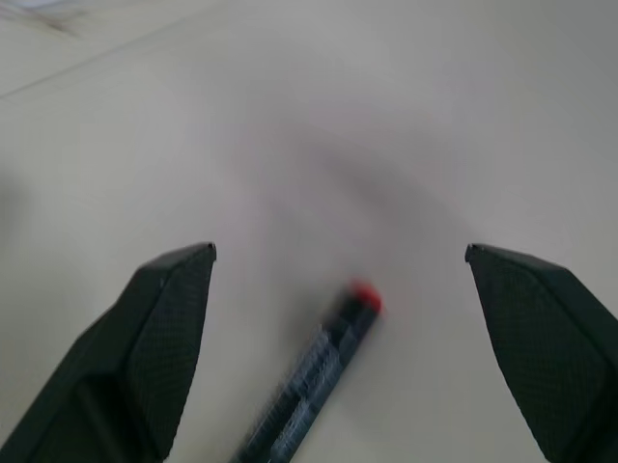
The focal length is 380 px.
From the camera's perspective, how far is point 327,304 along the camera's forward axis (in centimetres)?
16.6

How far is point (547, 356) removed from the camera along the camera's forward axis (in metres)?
0.068

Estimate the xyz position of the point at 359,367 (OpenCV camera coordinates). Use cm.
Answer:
(2.2, 5.5, 15.5)

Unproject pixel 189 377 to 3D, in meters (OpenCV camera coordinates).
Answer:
(-0.024, 0.030, 0.078)

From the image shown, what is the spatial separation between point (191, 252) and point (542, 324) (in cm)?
7.3

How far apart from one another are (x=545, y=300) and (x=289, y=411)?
0.105 m

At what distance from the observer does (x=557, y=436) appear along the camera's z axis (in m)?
0.066

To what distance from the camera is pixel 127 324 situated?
0.061 m

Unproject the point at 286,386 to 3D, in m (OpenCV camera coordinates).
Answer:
(-0.007, 0.061, 0.150)

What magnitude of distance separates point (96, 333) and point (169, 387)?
1.7 centimetres

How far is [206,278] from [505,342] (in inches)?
2.77

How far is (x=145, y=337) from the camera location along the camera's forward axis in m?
0.061

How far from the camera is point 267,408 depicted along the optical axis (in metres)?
0.147

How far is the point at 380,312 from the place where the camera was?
0.163m

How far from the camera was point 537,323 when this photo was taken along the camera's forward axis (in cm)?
7.1

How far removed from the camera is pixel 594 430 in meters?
0.059

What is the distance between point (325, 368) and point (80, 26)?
0.893 ft

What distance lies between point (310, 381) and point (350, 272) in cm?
5.0
